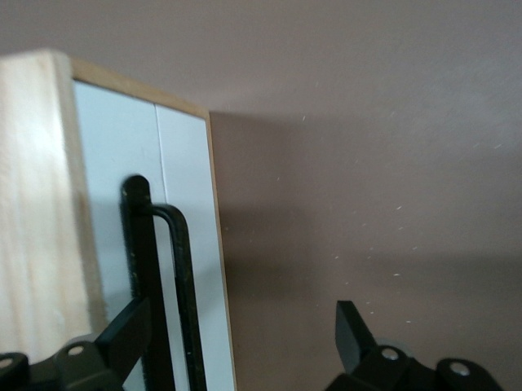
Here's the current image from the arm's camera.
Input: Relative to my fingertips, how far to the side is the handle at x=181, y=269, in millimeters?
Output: Left 44 millimeters.
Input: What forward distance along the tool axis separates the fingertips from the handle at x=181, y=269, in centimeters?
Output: 4.5 centimeters.
